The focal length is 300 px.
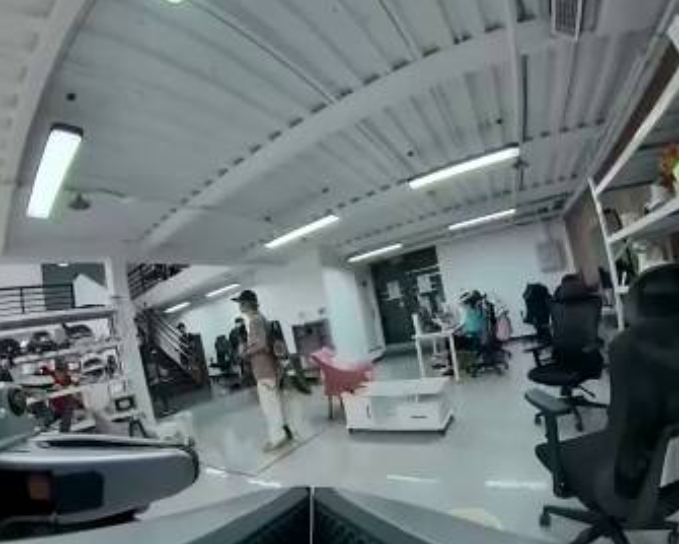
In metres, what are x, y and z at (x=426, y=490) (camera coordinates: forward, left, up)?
(1.586, -0.584, -1.344)

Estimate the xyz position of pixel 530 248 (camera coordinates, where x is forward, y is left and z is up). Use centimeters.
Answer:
(583.8, -385.0, 59.9)

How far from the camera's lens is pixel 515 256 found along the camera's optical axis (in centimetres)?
590.8

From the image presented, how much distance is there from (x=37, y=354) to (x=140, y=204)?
199.0cm

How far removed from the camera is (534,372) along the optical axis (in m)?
2.284

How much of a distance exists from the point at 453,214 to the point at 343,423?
4.465 m

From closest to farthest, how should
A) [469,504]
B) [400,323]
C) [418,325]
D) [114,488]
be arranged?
1. [114,488]
2. [469,504]
3. [418,325]
4. [400,323]

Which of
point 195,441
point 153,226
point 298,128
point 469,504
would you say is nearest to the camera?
point 469,504

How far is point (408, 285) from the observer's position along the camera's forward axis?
20.287 ft

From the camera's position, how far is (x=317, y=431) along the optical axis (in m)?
3.083

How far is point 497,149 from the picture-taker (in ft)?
9.719

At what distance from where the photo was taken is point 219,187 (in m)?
3.135

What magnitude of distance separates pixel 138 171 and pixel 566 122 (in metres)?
4.651

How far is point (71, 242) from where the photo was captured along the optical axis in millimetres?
3259

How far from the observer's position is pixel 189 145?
8.356ft

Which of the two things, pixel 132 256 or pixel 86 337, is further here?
pixel 132 256

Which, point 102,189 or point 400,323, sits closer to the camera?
point 102,189

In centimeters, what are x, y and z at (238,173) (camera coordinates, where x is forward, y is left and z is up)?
(299.6, 99.0, 100.9)

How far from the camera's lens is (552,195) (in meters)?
5.259

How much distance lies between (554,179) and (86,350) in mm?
7387

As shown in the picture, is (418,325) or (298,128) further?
(418,325)

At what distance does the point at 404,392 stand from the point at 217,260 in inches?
161.66

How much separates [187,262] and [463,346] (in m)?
4.639
